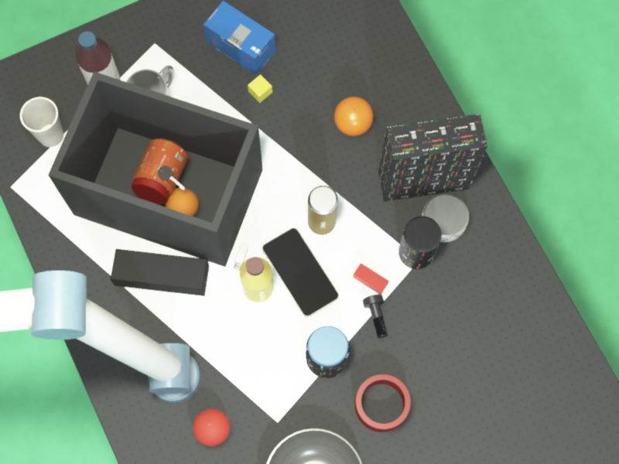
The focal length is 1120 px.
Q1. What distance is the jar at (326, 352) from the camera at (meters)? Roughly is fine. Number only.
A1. 1.9

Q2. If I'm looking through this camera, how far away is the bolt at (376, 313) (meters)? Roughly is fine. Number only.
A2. 2.0

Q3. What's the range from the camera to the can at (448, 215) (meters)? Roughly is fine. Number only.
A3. 2.0

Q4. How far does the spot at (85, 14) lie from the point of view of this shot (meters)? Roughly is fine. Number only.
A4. 3.1

